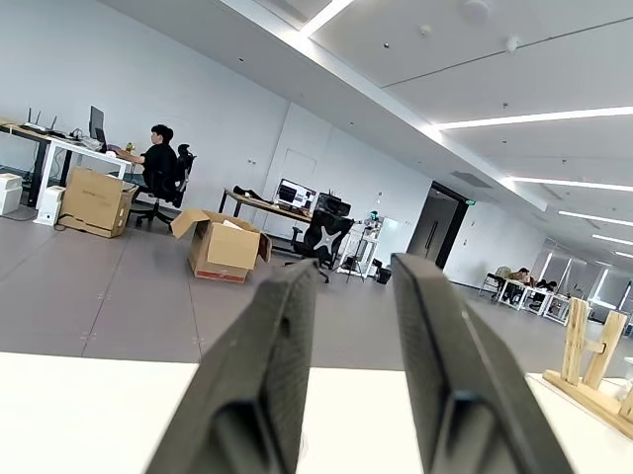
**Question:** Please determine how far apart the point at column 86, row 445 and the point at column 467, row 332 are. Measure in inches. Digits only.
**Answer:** 13.9

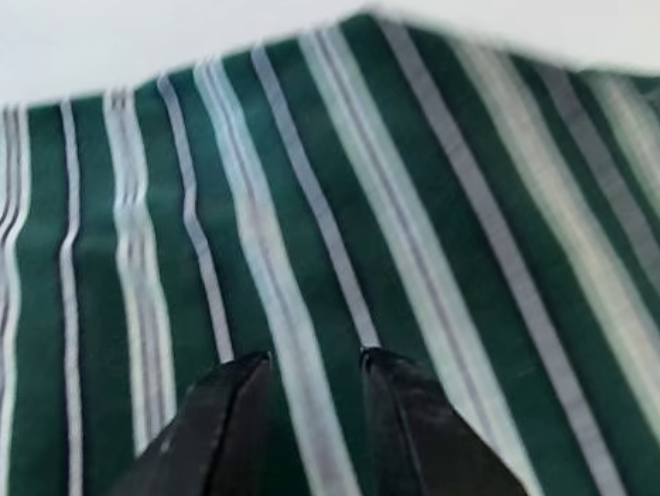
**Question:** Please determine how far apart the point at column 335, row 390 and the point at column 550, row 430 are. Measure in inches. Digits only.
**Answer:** 2.6

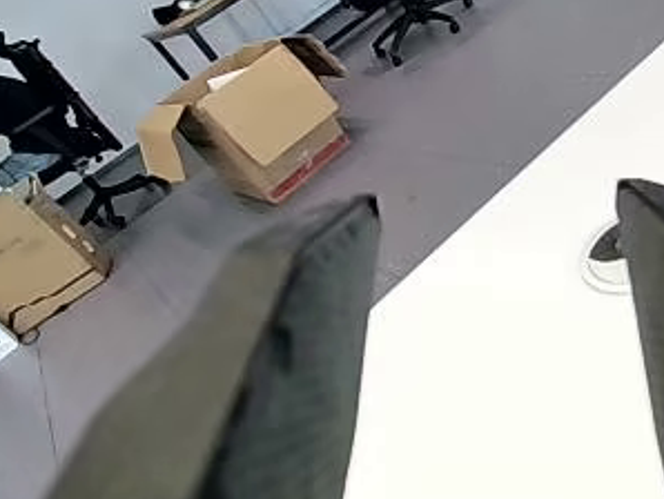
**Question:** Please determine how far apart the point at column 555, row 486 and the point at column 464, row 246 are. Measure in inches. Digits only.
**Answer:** 7.7

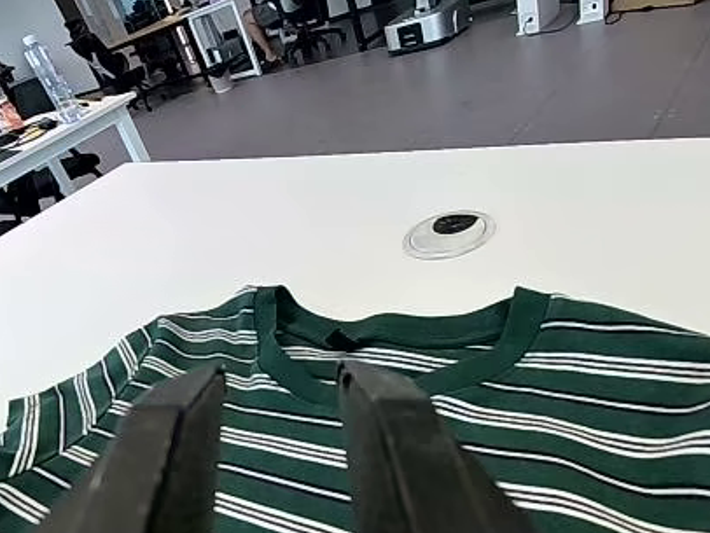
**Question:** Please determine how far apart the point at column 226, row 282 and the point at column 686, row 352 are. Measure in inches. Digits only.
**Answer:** 12.3

